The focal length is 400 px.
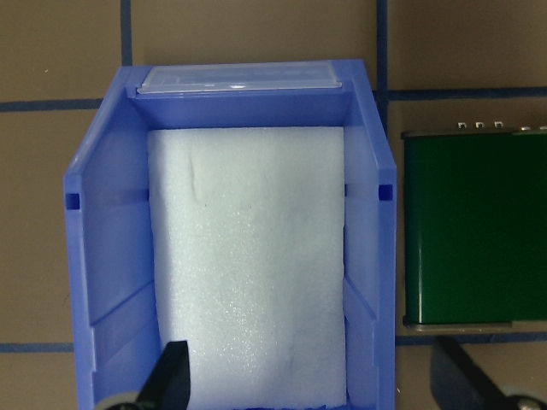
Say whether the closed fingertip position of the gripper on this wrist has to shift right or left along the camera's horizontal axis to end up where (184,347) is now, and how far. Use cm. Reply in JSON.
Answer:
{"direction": "left", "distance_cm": 4.5}

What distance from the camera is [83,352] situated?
25.4 cm

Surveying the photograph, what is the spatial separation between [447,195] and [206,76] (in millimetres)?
210

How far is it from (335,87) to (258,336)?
0.729 ft

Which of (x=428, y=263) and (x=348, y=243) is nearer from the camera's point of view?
(x=428, y=263)

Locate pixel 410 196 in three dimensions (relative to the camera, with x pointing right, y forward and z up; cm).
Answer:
(10.6, 31.1, 0.8)

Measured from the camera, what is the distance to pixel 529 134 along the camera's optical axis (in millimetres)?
302

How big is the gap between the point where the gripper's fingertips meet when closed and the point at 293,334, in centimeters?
20.0

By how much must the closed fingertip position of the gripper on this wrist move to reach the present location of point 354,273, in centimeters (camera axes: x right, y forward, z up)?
(4.9, 15.2, 0.5)

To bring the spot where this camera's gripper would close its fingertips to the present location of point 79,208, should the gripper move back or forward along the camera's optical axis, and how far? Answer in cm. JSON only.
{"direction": "forward", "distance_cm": 8.4}

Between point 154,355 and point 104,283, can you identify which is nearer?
point 104,283

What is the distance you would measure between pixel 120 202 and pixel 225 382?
0.18m

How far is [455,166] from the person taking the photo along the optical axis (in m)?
0.30

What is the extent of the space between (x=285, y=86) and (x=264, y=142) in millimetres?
56

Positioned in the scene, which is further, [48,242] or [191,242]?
[48,242]

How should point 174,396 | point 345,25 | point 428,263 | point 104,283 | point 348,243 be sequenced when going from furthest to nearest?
point 345,25 → point 348,243 → point 428,263 → point 104,283 → point 174,396

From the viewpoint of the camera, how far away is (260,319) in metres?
0.35

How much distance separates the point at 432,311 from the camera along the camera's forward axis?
0.31 meters

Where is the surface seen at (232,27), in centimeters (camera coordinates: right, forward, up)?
(-4.0, 37.2, 16.8)

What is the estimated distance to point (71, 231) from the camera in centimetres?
24.6

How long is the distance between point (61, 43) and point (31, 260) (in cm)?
20.8

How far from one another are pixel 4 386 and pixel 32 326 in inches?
2.66

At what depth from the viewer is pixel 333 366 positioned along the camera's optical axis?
35.3 centimetres

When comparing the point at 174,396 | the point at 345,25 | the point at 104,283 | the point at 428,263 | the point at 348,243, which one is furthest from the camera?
the point at 345,25

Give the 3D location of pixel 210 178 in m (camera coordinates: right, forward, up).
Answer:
(-0.057, 0.350, 0.025)

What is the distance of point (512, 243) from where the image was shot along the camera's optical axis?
30.8cm

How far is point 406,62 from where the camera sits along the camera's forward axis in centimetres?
37.3
